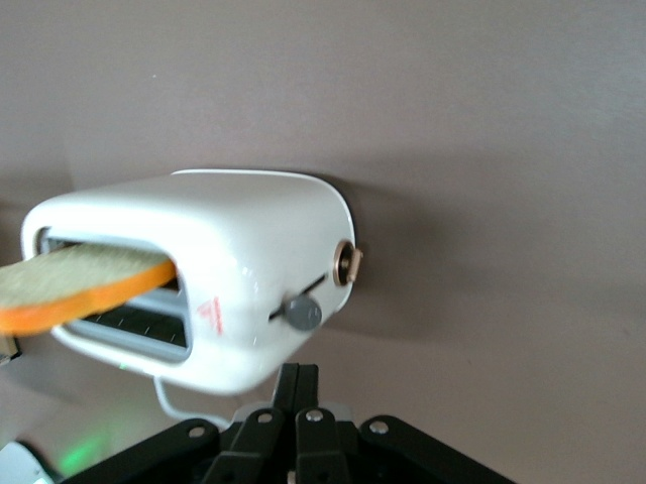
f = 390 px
So which is further, the small round grey toaster button located at <302, 312> or the point at <122, 75>?
=> The farther one is the point at <122, 75>.
What's the camera's distance to the point at <405, 162>?
=> The depth is 0.321 m.
Between the brass-rimmed knob located at <348, 265> and the point at <192, 272>, what's closest to the camera?
=> Closer: the point at <192, 272>
Depth estimate for the point at <394, 335>, please.
=> The camera is 0.368 m from the point at <394, 335>.
